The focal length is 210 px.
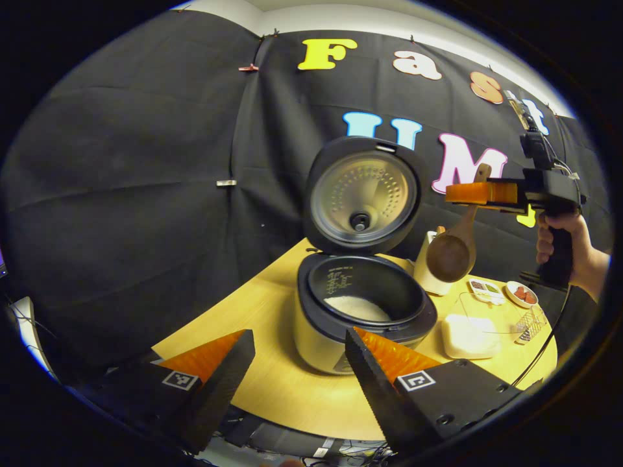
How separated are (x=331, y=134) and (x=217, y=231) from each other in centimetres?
71.5

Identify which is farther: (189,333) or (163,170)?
(163,170)

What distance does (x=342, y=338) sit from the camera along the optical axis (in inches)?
8.71

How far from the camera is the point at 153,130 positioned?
1.562 feet

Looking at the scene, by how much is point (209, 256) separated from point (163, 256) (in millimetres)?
247

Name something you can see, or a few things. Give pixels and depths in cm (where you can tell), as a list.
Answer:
- wire rack [530,324]
- red-filled bowl [521,293]
- white chopstick holder [427,275]
- rice cooker [333,337]: 22.4 cm
- wooden spoon [453,254]
- inner pot [357,307]: 41.5 cm

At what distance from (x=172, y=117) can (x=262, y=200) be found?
587 millimetres

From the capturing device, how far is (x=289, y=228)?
93.9 centimetres

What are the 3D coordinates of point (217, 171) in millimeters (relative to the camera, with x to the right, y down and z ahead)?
(-413, -316, 817)

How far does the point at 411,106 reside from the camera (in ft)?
2.18

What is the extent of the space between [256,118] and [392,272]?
3.057 feet

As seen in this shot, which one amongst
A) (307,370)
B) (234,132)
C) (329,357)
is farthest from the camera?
(234,132)

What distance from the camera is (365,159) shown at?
324mm

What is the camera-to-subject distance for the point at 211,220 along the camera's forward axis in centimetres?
84.9

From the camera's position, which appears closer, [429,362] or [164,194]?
[429,362]

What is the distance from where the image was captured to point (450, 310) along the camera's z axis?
48.6 centimetres

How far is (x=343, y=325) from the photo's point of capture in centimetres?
24.2

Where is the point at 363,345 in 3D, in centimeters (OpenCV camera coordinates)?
(3.5, 8.2, 11.3)
